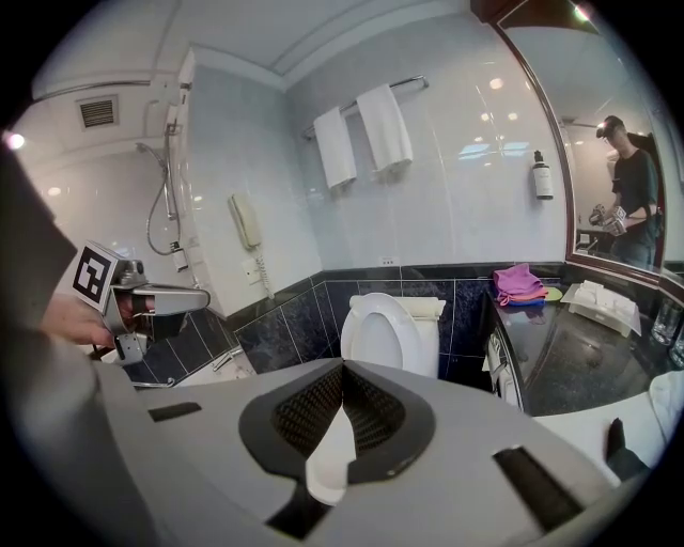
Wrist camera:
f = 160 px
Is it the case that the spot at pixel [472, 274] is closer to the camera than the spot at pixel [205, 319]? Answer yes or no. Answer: Yes.
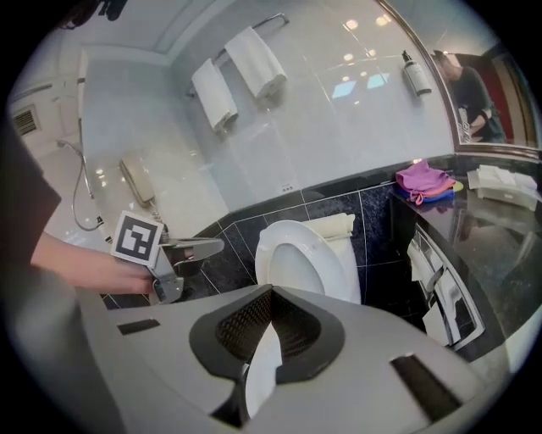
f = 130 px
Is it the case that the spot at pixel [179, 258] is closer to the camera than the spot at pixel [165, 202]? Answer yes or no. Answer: Yes.
